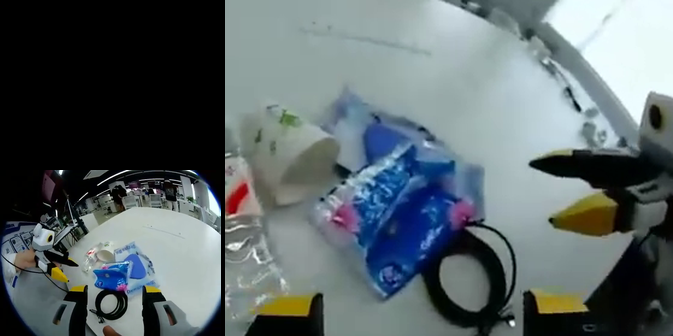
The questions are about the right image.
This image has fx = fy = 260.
Compute the norm of the vector from pixel (403,227) to the tipped white paper cup at (286,151).
[A] 26.9cm
[B] 5.7cm
[C] 12.4cm
[D] 2.6cm
C
Which is farther out, the round white tabletop at (402,23) or pixel (236,244)?
[A] the round white tabletop at (402,23)
[B] pixel (236,244)
A
Depth of the tipped white paper cup at (286,151) from the viewer?
[A] 16.2cm
[B] 3.8cm
[C] 7.9cm
A
Along the viewing direction, how far away is pixel (520,111)?
[A] 278.9cm
[B] 28.5cm
[C] 130.3cm
[D] 60.9cm
D
